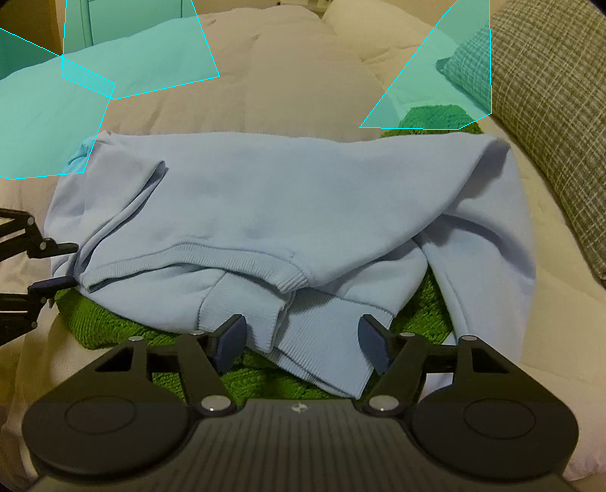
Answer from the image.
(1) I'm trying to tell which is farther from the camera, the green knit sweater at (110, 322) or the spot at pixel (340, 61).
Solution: The spot at pixel (340, 61)
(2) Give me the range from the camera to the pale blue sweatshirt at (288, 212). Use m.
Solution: About 0.209 m
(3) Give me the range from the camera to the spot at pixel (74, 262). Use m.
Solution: About 0.220 m
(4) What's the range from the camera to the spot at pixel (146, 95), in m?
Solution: About 0.343 m
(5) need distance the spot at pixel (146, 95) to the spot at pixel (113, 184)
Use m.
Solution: About 0.199 m
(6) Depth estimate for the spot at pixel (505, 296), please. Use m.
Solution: About 0.173 m
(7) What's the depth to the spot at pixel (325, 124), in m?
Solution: About 0.326 m
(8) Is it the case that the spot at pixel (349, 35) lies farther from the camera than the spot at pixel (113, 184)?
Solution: Yes
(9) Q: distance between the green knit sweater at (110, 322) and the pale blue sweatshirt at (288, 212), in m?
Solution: About 0.160 m
